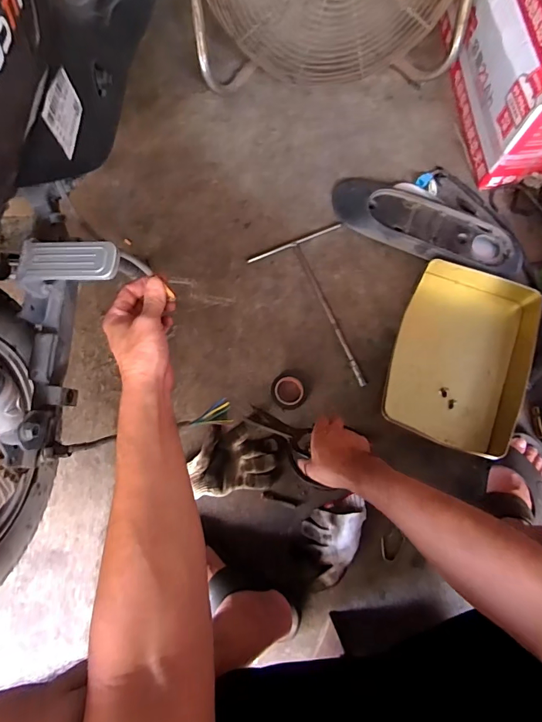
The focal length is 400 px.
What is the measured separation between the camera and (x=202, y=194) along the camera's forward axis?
2.644 feet

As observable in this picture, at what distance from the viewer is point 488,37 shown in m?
0.73

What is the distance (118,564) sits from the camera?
321mm

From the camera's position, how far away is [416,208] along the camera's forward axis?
30.25 inches

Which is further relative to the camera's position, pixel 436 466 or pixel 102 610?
pixel 436 466

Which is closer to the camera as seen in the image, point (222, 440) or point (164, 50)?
point (222, 440)

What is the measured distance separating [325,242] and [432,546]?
1.874 ft

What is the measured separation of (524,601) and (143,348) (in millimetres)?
396

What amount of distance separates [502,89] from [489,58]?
0.08 m

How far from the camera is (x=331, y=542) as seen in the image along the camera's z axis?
633 millimetres

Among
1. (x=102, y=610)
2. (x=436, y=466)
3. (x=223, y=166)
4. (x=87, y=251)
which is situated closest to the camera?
(x=102, y=610)

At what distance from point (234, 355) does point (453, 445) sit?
409 millimetres

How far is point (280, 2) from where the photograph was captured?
65.7 centimetres

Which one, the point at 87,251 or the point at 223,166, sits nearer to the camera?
the point at 87,251

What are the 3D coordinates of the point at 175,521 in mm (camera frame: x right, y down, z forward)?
(-82, 137, 346)

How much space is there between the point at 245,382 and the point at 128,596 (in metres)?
0.44

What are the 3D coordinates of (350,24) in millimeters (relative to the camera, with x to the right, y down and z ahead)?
(137, -579, 696)

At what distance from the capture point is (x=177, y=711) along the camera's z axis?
0.27 metres

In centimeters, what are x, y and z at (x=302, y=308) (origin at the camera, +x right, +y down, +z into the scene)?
(6.0, -9.8, 75.6)

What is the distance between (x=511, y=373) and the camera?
0.71m

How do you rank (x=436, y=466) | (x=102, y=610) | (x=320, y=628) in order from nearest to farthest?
1. (x=102, y=610)
2. (x=320, y=628)
3. (x=436, y=466)

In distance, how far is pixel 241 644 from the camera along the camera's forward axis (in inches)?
19.73

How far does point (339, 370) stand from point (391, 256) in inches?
9.84
